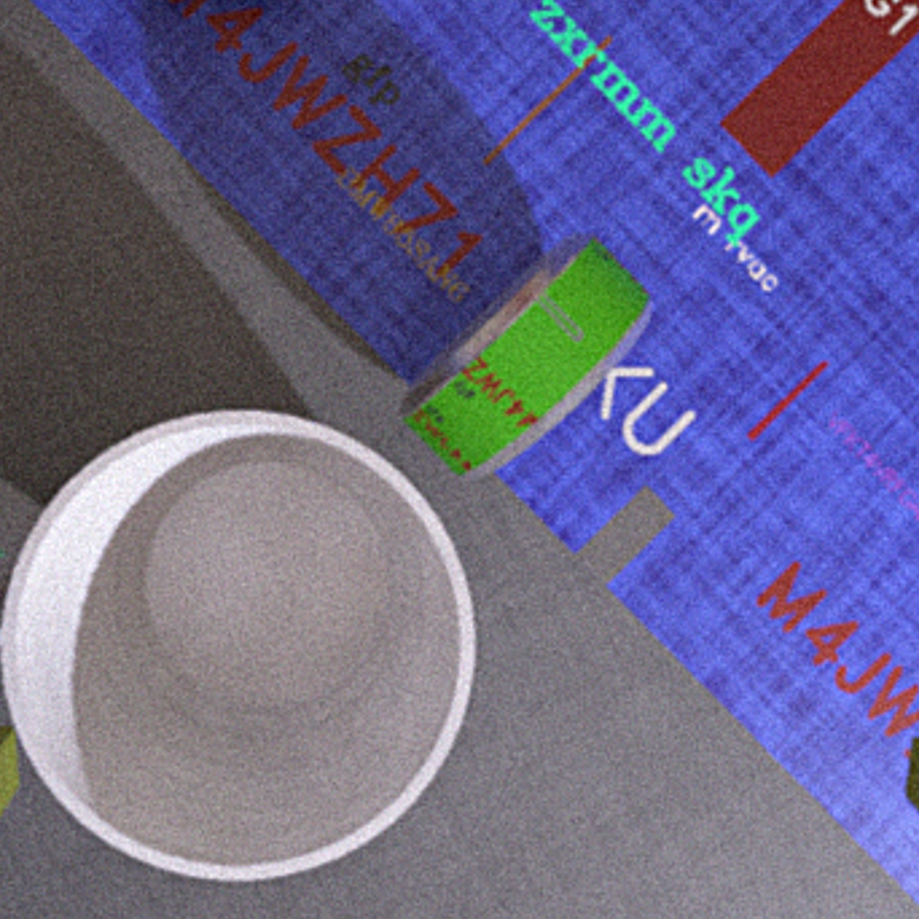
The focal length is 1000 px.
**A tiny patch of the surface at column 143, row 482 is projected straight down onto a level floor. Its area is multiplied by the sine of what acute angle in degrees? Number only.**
13

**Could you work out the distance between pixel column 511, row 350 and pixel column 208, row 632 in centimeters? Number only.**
16

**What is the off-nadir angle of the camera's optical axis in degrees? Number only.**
8

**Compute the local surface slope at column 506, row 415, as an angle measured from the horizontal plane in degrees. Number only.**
29

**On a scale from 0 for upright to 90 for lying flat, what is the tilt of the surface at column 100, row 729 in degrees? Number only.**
9

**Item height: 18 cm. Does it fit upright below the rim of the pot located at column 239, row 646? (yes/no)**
no

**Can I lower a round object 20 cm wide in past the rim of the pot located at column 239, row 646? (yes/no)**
no

